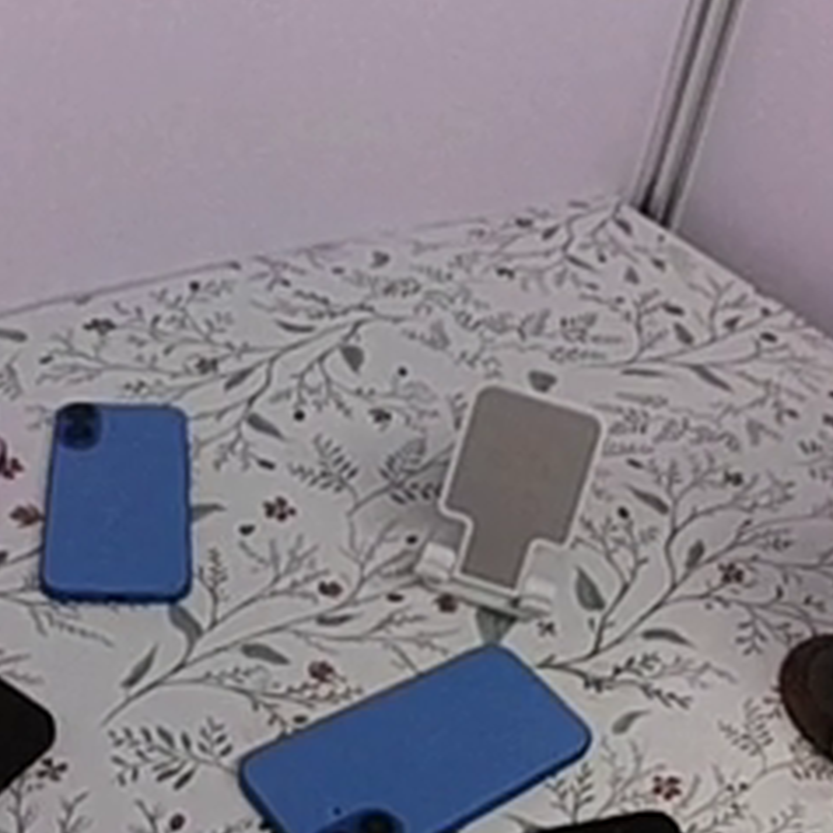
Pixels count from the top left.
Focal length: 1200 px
I need the width of the white stand. In centimetres, please.
=> 6.2 cm
Okay, and how long is the white stand? In centimetres, please.
=> 10.3 cm
